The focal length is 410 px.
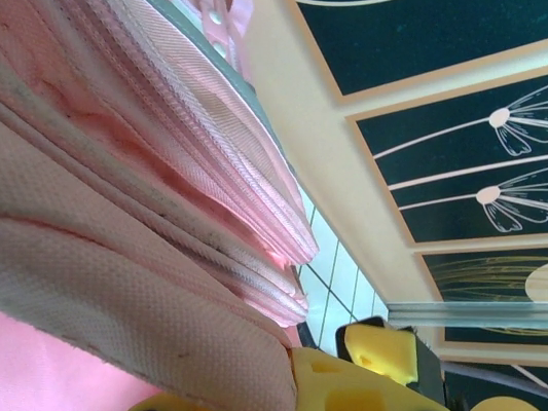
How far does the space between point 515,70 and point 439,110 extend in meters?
0.089

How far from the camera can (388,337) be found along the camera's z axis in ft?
0.682

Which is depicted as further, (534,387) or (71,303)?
(534,387)

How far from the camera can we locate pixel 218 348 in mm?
62

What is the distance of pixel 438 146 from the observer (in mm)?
542

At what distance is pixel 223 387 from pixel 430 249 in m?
0.745

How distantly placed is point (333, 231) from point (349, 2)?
0.386 meters

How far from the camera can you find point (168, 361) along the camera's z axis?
6.1 cm

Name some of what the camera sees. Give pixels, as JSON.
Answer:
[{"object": "bag", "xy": [105, 198]}]

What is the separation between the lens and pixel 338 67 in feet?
1.575

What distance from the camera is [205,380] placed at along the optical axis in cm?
6.1

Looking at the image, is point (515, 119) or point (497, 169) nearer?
point (515, 119)

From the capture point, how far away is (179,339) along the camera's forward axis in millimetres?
61

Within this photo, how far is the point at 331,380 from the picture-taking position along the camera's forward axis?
73 millimetres

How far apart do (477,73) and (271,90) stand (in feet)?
0.788

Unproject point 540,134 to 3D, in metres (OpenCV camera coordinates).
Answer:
(0.322, -0.086, 0.488)

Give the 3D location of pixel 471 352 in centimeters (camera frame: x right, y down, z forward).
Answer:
(42.2, 31.5, 84.7)
